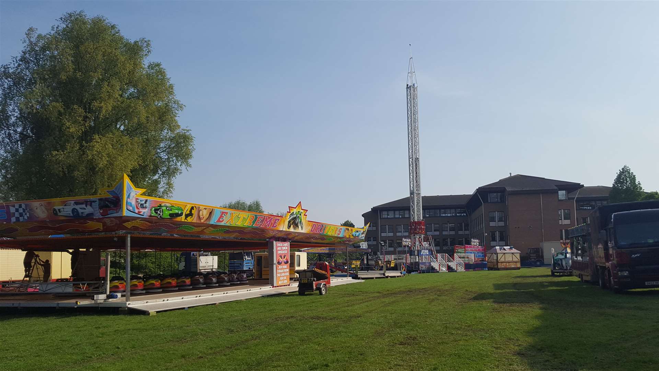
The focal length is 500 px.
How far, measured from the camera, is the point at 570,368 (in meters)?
8.45

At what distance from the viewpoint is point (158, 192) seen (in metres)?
36.0

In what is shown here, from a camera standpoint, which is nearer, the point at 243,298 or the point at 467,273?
the point at 243,298

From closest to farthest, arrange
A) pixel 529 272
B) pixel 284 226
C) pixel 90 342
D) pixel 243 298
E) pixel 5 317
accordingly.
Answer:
pixel 90 342
pixel 5 317
pixel 243 298
pixel 284 226
pixel 529 272

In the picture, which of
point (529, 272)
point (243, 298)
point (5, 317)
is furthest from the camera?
point (529, 272)

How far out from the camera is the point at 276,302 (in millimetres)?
21219

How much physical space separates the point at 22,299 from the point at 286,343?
53.2 feet

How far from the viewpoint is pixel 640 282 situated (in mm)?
19094

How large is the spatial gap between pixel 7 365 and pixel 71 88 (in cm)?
2584

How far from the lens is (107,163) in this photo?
30.3 metres

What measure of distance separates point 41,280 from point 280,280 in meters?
15.0

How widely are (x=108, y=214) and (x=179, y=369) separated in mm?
9620

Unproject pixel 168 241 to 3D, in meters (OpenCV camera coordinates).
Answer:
(-8.43, 2.92, 26.36)

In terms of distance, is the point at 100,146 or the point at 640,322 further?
the point at 100,146

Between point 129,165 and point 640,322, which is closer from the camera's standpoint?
point 640,322

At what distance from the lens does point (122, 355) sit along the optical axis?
10.9 meters

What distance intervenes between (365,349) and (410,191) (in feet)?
225

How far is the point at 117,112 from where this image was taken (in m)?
32.6

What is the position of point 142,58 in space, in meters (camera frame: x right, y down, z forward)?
(-13.27, -8.99, 35.72)

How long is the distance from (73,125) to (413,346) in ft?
88.9

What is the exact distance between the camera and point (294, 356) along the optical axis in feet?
32.8

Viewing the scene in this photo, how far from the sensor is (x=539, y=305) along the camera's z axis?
1688 centimetres

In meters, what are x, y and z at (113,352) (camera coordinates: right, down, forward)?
(-4.78, 3.70, 11.15)
